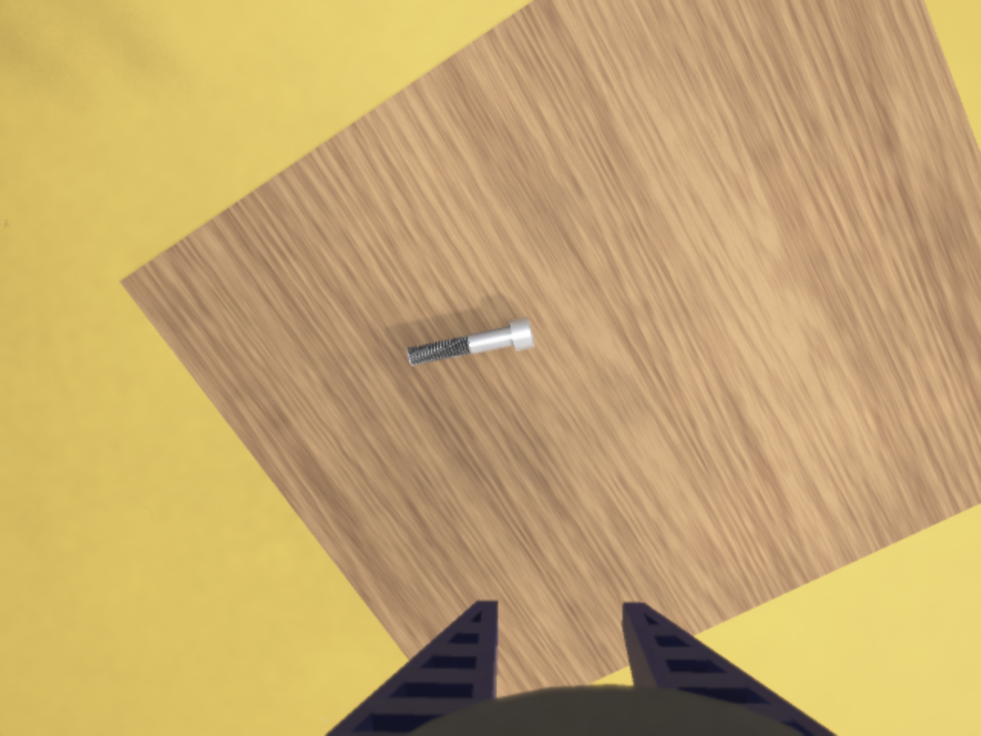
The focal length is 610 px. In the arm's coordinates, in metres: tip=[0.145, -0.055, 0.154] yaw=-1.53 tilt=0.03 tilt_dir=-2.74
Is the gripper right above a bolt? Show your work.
Bolt: pixel (475, 342)
Where the gripper would land: (533, 411)
Offset right in the picture ≈ -0.023 m
Offset up in the picture ≈ 0.031 m
Picture right, in the arm's axes = (cos(yaw), sin(yaw)) = (cos(-1.53), sin(-1.53)) = (0.041, -0.999)
Picture up, in the arm's axes = (-sin(yaw), cos(yaw)) = (0.999, 0.041)
Move = offset right * picture right + offset up * picture up = -0.023 * (0.041, -0.999) + 0.031 * (0.999, 0.041) = (0.030, 0.024) m
New position = tip + move = (0.145, -0.055) + (0.030, 0.024) = (0.175, -0.031) m
Length of the move = sqrt(0.030^2 + 0.024^2) = 0.038 m
Lined up (within 0.02 m)? 0.038 >= 0.02, so no
